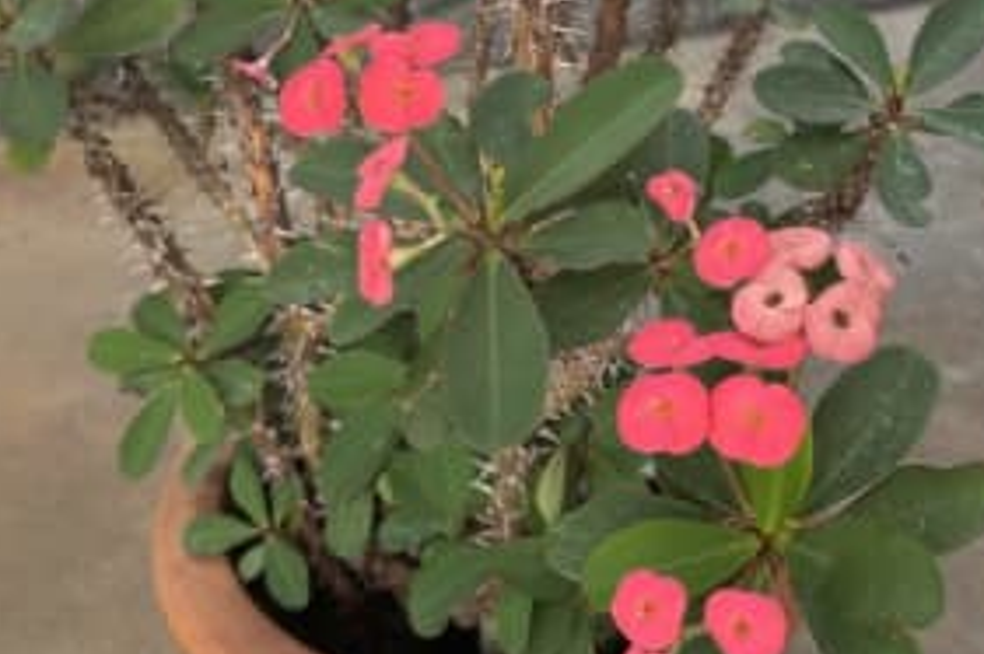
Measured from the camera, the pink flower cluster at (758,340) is 103 centimeters away.
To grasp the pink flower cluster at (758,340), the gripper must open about 10 centimeters.
